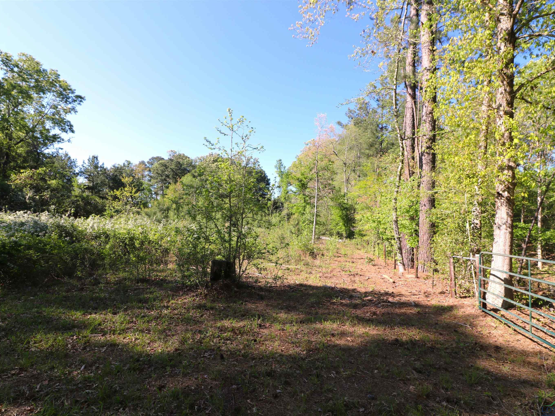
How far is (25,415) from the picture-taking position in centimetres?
223

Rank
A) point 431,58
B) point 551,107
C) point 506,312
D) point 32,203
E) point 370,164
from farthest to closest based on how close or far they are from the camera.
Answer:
1. point 370,164
2. point 32,203
3. point 431,58
4. point 551,107
5. point 506,312

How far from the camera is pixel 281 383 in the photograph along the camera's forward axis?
9.59 feet

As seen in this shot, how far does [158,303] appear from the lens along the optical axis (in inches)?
208

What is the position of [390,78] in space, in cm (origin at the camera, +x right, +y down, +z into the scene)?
(422, -482, 978)

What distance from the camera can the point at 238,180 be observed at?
5.84 metres

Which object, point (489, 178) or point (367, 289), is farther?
point (367, 289)

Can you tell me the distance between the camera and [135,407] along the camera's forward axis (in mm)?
2426

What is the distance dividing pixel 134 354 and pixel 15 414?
47.0 inches

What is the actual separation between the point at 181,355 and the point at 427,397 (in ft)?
9.58

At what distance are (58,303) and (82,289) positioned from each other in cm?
97

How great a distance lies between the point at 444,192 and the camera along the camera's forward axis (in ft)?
21.5

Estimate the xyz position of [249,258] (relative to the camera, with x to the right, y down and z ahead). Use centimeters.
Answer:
(-67, 120, 617)

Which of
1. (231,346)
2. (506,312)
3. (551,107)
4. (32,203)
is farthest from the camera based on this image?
(32,203)

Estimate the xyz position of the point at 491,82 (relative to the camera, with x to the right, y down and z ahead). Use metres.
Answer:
(4.00, -2.35, 4.94)

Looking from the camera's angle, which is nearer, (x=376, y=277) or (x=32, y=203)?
(x=376, y=277)

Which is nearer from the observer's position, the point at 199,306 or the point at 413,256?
the point at 199,306

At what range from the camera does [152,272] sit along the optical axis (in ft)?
25.3

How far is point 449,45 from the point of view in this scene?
5409 mm

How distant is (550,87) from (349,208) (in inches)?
656

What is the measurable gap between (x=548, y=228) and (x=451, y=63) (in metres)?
12.9

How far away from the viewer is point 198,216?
5.89 metres

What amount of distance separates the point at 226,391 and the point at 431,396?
2.18 meters
